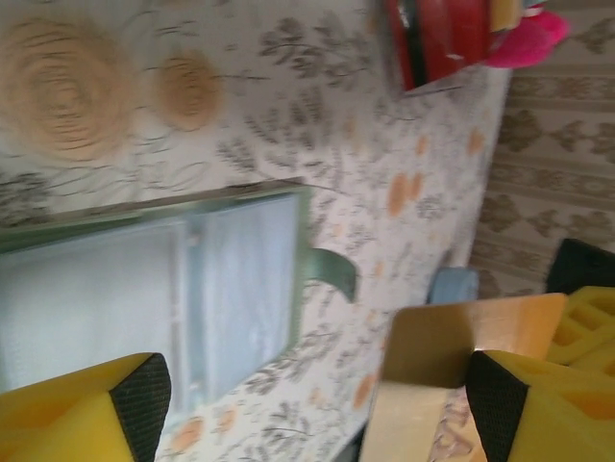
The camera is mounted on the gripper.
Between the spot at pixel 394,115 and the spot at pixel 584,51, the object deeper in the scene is the spot at pixel 584,51.
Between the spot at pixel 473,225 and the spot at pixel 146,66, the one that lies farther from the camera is the spot at pixel 473,225.
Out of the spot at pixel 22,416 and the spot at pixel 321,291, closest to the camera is the spot at pixel 22,416.
